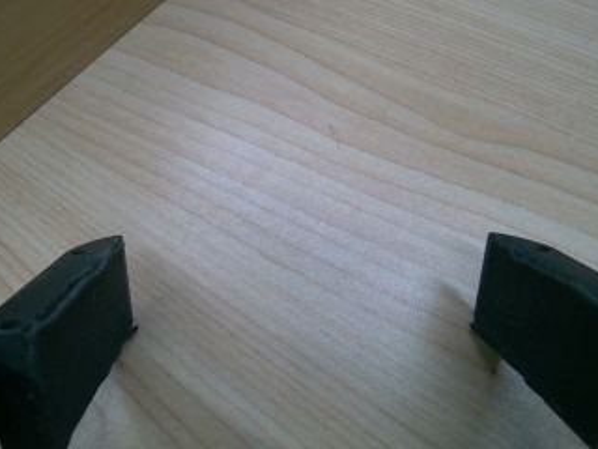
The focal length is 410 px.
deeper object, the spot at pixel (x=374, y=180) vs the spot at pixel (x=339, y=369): spot at pixel (x=374, y=180)
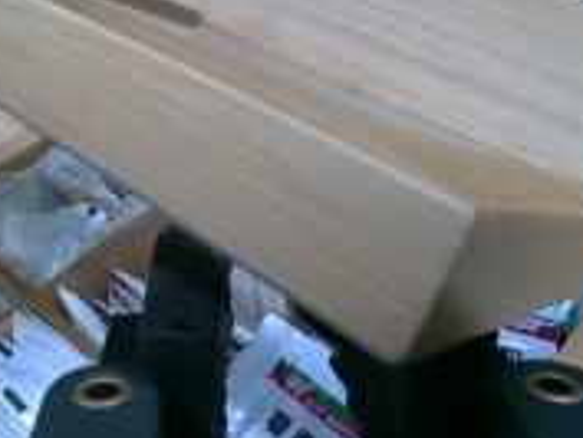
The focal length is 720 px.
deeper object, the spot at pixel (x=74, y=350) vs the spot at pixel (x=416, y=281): spot at pixel (x=74, y=350)
